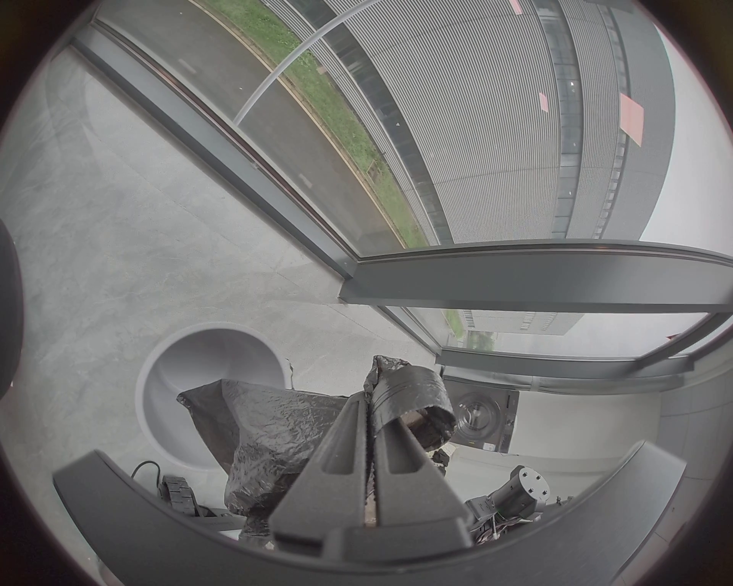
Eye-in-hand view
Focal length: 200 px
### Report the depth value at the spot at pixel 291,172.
43.9 cm

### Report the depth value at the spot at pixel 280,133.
33.8 cm

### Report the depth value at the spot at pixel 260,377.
32.4 cm

